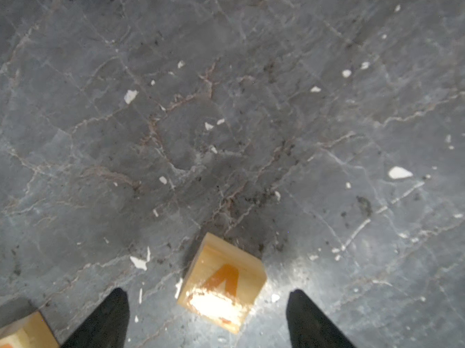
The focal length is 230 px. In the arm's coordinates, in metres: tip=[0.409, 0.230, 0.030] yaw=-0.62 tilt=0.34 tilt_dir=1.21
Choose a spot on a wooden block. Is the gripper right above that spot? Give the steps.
Wooden block: at (226, 277)
Where the gripper would land: (213, 294)
Offset right in the picture: about 0.006 m
Offset up in the picture: about 0.008 m
Picture right, in the arm's axes = (cos(yaw), sin(yaw)) = (cos(-0.62), sin(-0.62)) = (0.814, -0.581)
Picture up, in the arm's axes = (-sin(yaw), cos(yaw)) = (0.581, 0.814)
Move = offset right * picture right + offset up * picture up = 0.006 * (0.814, -0.581) + 0.008 * (0.581, 0.814) = (0.010, 0.003) m
New position = tip + move = (0.409, 0.230) + (0.010, 0.003) = (0.419, 0.233) m
Distance to move = sqrt(0.010^2 + 0.003^2) = 0.010 m
Lined up (within 0.02 m)? 0.010 < 0.02, so yes
